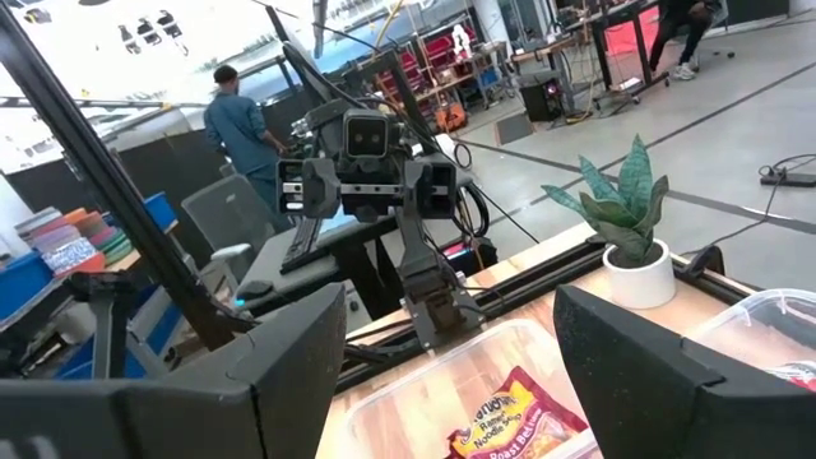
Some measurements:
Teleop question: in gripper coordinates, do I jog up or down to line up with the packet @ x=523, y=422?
down

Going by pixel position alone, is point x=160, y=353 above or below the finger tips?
below

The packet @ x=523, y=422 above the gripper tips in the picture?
no

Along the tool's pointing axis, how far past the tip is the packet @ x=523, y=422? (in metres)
0.252

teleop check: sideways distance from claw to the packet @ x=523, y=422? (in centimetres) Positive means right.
10.7

